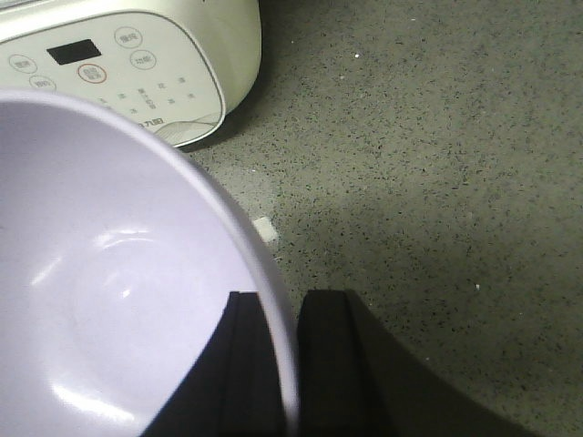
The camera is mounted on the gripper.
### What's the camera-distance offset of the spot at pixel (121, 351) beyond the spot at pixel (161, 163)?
1.1 inches behind.

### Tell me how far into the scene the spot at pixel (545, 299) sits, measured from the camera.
It's about 11.4 inches away.

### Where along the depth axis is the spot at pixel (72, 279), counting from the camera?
The depth is 6.3 inches.

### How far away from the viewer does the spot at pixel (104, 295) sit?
Close to 6.3 inches.

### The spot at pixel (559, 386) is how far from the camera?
10.5 inches.

